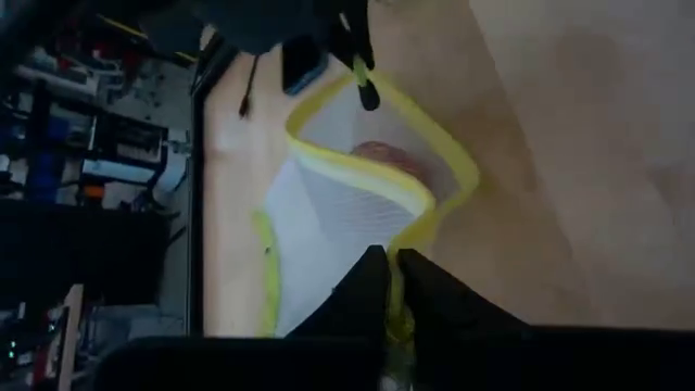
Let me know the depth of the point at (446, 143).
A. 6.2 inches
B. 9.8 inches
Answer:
B
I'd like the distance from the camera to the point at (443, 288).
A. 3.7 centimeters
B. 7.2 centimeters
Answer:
B
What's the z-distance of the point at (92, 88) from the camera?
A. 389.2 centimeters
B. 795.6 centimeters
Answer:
A
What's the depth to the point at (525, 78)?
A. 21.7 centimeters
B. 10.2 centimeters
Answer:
A
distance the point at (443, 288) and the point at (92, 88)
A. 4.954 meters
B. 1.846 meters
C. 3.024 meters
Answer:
A
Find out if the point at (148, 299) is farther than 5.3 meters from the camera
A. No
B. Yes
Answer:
A
